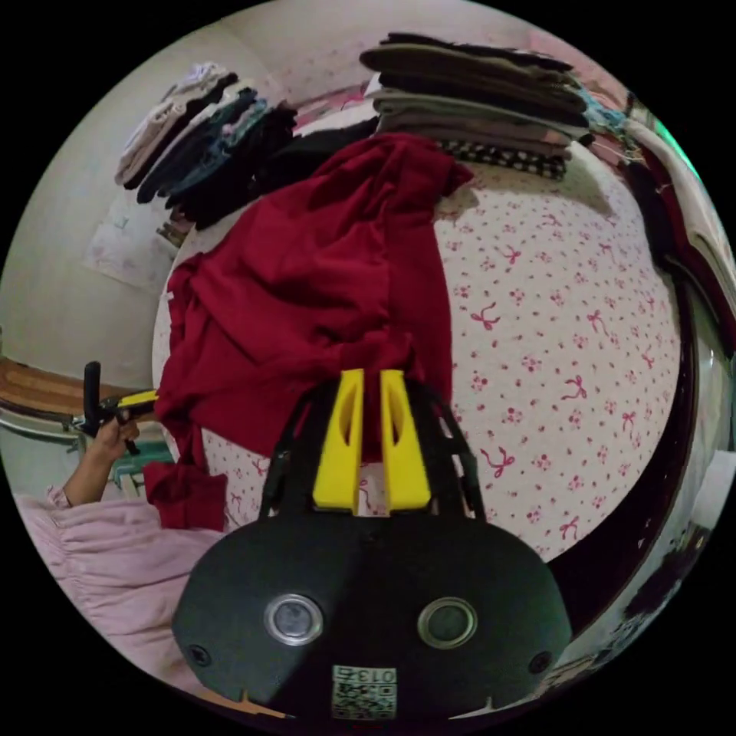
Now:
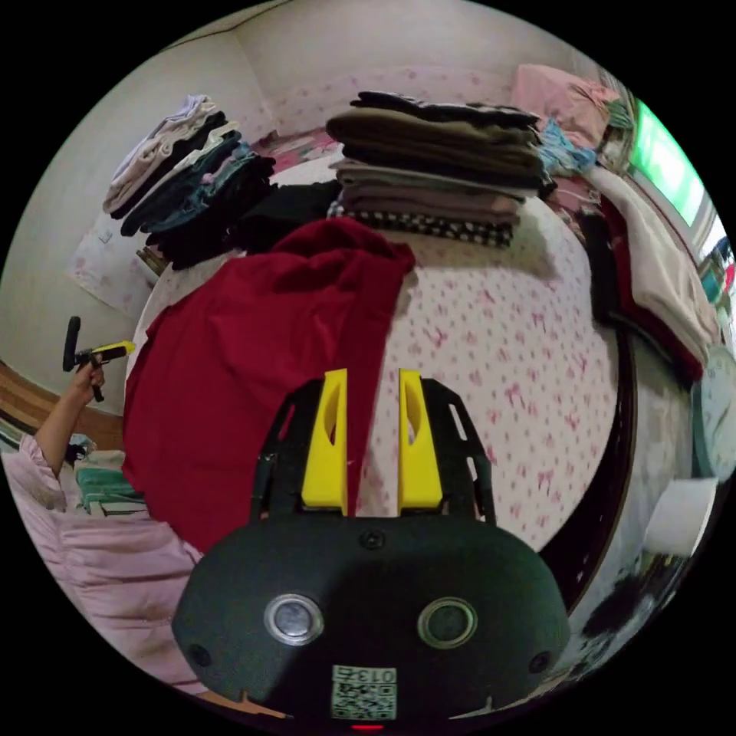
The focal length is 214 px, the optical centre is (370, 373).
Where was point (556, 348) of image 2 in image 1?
[626, 280]
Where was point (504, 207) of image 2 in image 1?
[556, 139]
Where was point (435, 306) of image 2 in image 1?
[500, 225]
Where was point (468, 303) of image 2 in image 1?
[536, 225]
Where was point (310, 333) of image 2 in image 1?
[360, 252]
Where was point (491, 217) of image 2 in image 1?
[544, 148]
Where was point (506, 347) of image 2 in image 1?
[581, 271]
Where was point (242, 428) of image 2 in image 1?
[280, 365]
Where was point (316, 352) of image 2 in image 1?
[370, 270]
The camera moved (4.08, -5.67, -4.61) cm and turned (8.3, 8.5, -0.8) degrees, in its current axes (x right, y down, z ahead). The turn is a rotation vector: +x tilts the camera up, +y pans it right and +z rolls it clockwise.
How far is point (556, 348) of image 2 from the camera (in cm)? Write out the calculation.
Match in image 1: (626, 280)
Lens distortion: too large to triangulate
Depth by eye ≈ 25.0 cm
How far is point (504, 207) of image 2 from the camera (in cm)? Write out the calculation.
Match in image 1: (556, 139)
Lens distortion: too large to triangulate
Depth by eye ≈ 25.3 cm
